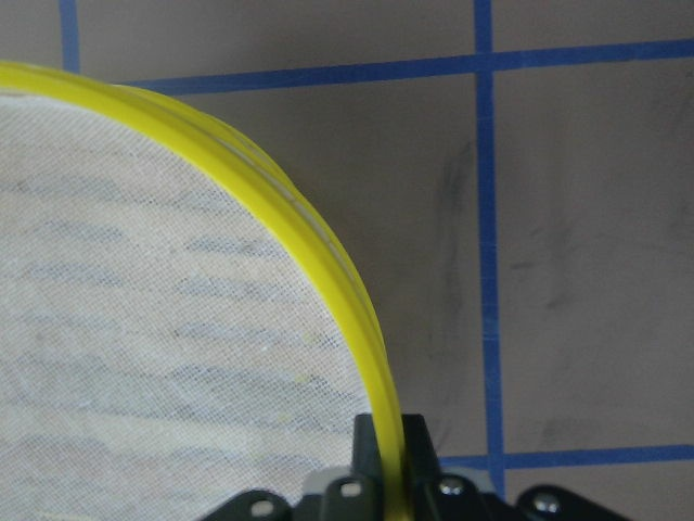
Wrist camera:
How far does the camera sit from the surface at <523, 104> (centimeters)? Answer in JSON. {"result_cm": 28.1}
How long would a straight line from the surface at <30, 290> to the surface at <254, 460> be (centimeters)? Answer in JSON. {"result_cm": 9.9}
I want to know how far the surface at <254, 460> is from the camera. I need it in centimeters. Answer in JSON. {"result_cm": 17.3}
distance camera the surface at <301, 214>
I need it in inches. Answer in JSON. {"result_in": 4.7}
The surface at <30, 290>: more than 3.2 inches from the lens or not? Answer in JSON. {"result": true}
